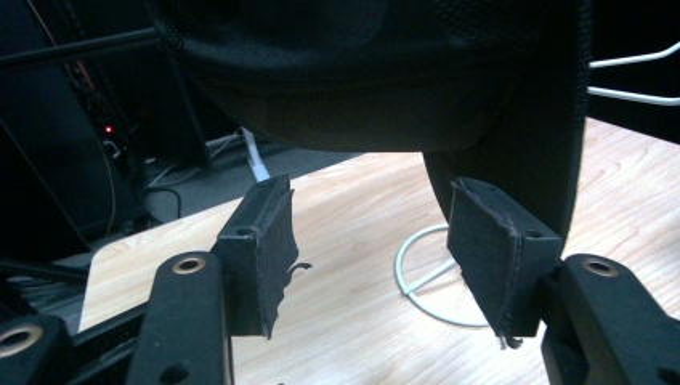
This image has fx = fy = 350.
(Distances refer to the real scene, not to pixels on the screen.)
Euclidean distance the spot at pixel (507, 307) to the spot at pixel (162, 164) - 219cm
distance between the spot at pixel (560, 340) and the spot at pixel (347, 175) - 48cm
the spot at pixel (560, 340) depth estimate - 7cm
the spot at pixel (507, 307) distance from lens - 8cm
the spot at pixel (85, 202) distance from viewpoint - 136cm
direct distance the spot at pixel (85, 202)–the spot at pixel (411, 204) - 142cm
